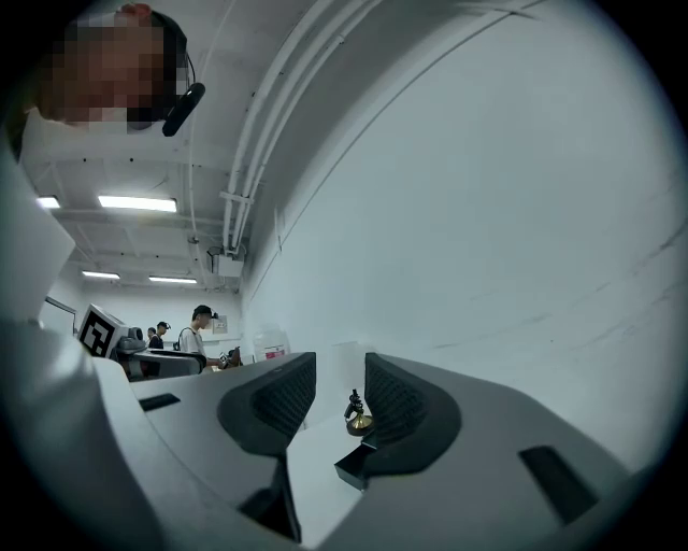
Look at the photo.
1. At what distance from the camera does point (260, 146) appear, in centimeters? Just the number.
124.6
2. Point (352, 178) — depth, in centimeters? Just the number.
88.6
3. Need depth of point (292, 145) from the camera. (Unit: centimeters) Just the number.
192.8
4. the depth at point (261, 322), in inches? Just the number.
99.1
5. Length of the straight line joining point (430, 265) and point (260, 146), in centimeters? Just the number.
177.1
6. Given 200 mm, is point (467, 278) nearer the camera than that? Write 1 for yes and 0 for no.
0
